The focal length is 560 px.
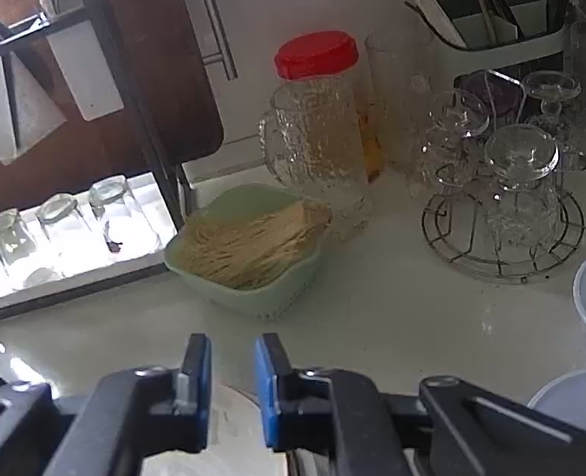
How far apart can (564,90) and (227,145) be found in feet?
1.377

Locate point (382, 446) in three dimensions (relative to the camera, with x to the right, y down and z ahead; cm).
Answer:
(1.3, 2.9, 7.3)

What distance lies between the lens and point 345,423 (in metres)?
0.081

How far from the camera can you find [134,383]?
0.300 ft

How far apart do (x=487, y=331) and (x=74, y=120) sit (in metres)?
0.455

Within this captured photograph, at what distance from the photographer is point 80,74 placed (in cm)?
45.9

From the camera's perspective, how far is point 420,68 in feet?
1.890

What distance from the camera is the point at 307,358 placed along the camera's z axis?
0.469m

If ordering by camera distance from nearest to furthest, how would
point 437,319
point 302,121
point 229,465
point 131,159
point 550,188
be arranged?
point 229,465
point 550,188
point 437,319
point 302,121
point 131,159

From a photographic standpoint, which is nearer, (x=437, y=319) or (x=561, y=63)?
(x=437, y=319)

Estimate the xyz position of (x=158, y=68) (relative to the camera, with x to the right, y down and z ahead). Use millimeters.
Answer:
(-141, -181, 561)

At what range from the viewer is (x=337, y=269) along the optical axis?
0.547 meters

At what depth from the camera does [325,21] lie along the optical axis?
2.015 ft

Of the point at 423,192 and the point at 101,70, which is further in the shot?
the point at 423,192

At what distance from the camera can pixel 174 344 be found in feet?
1.680

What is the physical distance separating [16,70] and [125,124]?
142 millimetres

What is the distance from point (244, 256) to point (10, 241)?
316 millimetres

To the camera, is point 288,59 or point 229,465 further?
point 288,59

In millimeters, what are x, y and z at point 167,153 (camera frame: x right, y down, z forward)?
(-138, -94, 598)

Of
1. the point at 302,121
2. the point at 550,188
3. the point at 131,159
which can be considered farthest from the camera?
the point at 131,159

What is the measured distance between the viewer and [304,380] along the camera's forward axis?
4.07 inches

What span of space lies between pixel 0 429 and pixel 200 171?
672 millimetres
